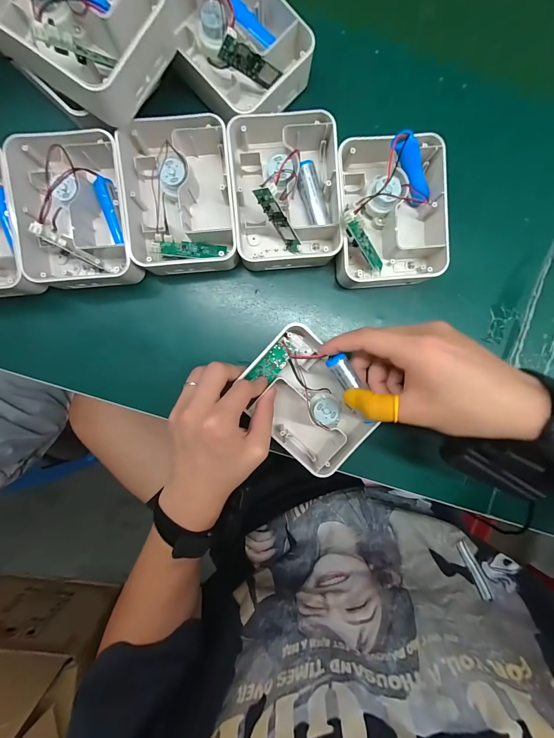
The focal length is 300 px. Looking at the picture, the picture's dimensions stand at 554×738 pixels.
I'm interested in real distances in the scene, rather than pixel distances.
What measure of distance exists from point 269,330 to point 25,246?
23.7 cm

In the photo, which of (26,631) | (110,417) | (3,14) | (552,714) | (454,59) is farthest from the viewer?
(26,631)

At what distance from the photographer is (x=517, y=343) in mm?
331

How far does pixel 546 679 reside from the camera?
0.599ft

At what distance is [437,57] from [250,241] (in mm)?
276

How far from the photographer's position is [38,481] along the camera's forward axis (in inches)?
41.41

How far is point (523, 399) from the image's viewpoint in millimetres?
200

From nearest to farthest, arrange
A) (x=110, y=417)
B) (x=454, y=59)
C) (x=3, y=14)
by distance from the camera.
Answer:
(x=3, y=14), (x=454, y=59), (x=110, y=417)

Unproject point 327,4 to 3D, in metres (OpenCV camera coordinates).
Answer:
(0.051, -0.365, 0.304)

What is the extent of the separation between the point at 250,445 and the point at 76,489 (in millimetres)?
1244

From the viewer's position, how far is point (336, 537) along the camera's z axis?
35.9cm

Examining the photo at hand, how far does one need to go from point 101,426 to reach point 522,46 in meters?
0.721

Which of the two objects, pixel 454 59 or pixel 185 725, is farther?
pixel 454 59

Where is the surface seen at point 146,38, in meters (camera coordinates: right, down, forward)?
(-0.102, -0.259, 0.237)

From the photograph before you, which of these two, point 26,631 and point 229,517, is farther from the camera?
point 26,631

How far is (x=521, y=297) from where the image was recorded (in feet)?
1.074

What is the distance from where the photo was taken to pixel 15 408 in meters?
0.506

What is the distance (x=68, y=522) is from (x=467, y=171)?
5.033 feet

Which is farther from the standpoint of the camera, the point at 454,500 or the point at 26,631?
the point at 26,631

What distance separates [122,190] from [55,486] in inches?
48.30

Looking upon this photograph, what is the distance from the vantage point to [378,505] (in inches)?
13.55

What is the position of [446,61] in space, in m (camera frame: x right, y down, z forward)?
(0.178, -0.322, 0.318)

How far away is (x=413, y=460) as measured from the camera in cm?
34.5
